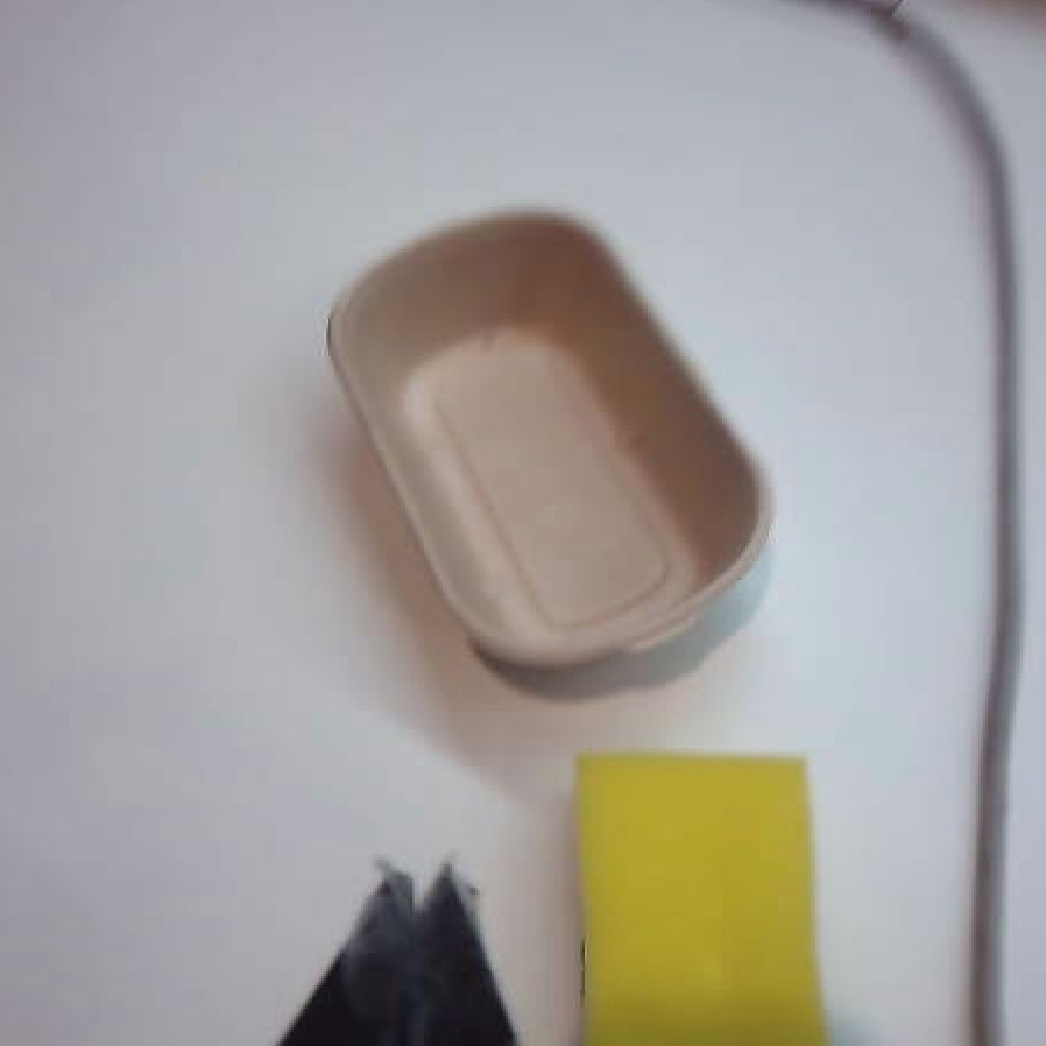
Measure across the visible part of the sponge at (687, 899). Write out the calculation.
True size ≈ 6.3 cm
Opposite edges: (581, 903), (814, 896)
Size in pixels = √((814 − 581)² + (903 − 896)²) = 233 px
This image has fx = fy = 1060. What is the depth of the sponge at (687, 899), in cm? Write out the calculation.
Distance = focal length × true size ÷ size in pixels = 1060 × 6.3 ÷ 233 = 28.7 cm
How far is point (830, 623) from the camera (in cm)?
36.2
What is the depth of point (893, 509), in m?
0.382
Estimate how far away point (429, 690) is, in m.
0.369
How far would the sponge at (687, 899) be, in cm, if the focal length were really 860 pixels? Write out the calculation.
Distance = focal length × true size ÷ size in pixels = 860 × 6.3 ÷ 233 = 23.3 cm
